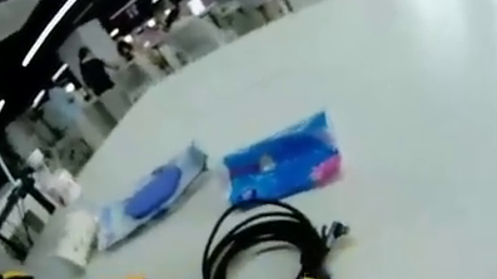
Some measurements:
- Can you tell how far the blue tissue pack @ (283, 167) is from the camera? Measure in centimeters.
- Maybe 28.2 centimeters.
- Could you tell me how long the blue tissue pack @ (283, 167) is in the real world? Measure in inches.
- My estimate is 5.1 inches.
